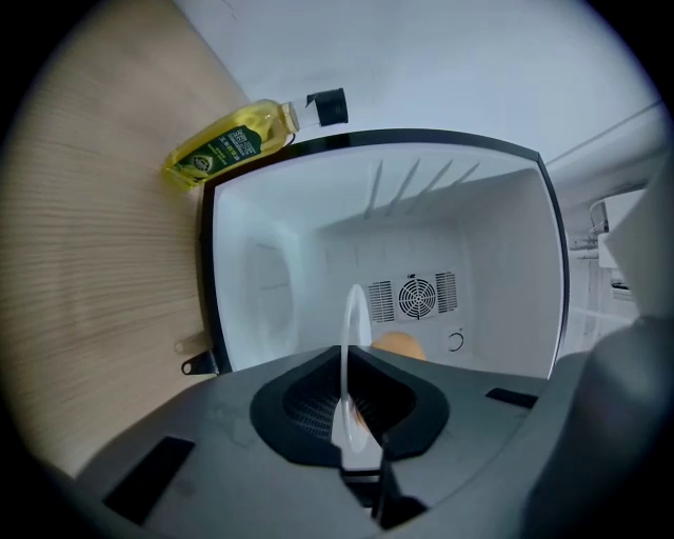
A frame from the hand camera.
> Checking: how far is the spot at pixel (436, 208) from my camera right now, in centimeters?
24.6 cm.
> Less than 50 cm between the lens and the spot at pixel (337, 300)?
yes
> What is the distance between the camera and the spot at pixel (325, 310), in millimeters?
Roughly 332 mm from the viewpoint.
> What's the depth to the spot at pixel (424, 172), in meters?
It's about 0.147 m away.
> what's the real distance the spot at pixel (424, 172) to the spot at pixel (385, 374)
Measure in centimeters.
Just about 19.1 cm.
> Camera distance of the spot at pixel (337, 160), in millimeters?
Looks like 128 mm.
